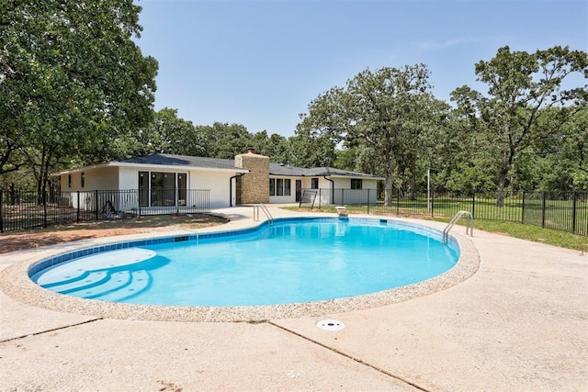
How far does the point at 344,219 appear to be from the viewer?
52.0 feet

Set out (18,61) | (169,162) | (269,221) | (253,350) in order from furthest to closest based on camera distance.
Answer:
(169,162) > (269,221) > (18,61) > (253,350)

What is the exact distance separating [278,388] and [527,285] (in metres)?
4.36

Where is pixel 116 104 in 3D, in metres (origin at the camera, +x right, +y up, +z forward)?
(-7.12, 3.68, 12.68)

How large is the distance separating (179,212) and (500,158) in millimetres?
22609

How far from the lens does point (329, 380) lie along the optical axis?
7.41 ft

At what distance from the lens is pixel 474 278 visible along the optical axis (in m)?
5.02

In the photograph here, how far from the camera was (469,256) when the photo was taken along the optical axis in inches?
257

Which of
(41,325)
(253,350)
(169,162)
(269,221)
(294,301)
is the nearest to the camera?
(253,350)

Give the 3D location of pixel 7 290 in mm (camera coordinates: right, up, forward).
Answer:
(-3896, -1288, 4309)

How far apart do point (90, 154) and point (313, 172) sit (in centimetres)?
1763

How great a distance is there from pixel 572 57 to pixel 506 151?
651 centimetres

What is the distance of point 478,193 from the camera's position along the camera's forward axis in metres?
34.0

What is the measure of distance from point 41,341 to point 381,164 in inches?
1249

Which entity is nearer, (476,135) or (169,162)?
(169,162)

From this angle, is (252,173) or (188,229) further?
(252,173)

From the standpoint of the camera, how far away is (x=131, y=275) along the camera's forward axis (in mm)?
7012

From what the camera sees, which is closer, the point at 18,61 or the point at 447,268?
the point at 447,268

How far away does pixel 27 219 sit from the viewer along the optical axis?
12656mm

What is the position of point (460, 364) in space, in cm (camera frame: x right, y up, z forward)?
(131, -133, 248)

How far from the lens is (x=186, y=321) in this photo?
3344 mm

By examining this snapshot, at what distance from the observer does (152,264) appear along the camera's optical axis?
7883mm

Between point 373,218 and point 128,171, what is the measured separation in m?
12.2
